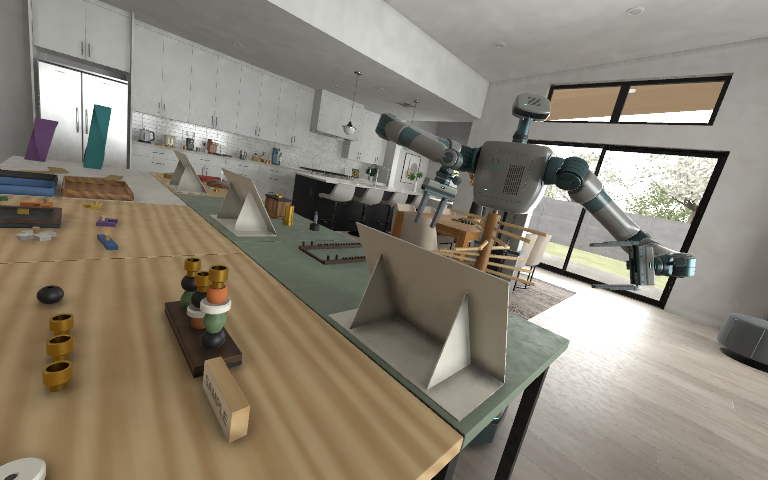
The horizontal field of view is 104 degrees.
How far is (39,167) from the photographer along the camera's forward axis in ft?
6.646

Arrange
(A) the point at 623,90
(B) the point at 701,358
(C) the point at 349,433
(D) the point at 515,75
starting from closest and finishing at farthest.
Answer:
(C) the point at 349,433 < (B) the point at 701,358 < (A) the point at 623,90 < (D) the point at 515,75

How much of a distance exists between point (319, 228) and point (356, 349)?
1268mm

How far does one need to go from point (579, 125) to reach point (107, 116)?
6.457 m

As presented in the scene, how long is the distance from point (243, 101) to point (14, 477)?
22.584 feet

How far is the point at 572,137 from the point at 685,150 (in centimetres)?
152.8

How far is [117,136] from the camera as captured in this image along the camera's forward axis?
4630mm

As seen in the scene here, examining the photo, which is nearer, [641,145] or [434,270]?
[434,270]

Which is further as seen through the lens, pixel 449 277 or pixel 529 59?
pixel 529 59

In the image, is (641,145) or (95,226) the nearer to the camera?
(95,226)

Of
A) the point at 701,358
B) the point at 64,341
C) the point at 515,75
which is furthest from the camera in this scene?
the point at 515,75

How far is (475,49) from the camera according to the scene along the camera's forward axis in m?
5.212

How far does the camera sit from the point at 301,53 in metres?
4.741

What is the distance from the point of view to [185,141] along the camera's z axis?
583.6cm

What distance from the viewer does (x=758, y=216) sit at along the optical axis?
3.957 meters

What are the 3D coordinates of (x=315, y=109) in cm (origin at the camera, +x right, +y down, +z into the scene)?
(-157.6, -300.2, 697.3)

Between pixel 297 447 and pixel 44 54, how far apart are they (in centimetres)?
690.5

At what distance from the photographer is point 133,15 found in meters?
4.425

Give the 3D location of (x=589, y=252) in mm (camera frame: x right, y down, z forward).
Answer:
(7921, 482, 11682)

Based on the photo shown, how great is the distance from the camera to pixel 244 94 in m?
6.010

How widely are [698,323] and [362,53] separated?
20.026 feet

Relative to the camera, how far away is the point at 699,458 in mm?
1686

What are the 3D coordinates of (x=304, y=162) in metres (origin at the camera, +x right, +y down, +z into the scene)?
(-2.006, -1.956, 7.647)
